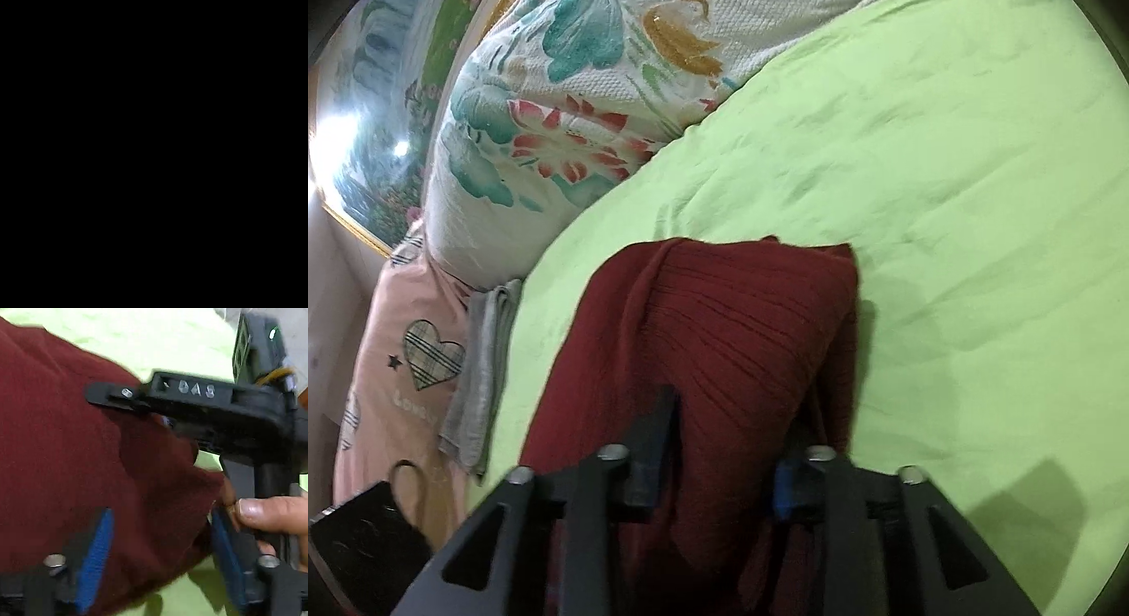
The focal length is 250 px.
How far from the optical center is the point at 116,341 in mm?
329

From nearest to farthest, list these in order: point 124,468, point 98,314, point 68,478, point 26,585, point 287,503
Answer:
point 26,585 → point 287,503 → point 68,478 → point 124,468 → point 98,314

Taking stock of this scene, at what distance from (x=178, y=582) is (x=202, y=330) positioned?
0.517 m

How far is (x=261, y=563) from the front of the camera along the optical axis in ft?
0.248

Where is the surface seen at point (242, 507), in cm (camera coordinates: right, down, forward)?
(4.7, 2.5, 12.9)

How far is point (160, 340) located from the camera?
1.293 feet

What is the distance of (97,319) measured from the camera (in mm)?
327

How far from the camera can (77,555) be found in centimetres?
8.4

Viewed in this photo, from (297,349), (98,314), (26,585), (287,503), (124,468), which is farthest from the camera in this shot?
(297,349)

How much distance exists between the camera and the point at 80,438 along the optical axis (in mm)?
165

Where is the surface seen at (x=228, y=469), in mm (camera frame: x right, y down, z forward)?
(50, 5, 166)

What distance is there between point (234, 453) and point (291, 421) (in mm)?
43

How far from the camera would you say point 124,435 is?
6.93 inches

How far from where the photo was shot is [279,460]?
144 mm

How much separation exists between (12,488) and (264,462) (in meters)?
0.154

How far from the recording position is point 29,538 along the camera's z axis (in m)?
0.133

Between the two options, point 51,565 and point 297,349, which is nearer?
point 51,565

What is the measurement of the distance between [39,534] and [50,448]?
0.180 ft

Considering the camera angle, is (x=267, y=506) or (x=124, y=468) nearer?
(x=267, y=506)

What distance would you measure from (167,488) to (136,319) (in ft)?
1.111

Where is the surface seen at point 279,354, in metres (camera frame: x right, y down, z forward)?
(0.091, -0.077, 0.154)

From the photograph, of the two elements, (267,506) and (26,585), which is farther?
(267,506)

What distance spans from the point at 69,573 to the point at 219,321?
696mm
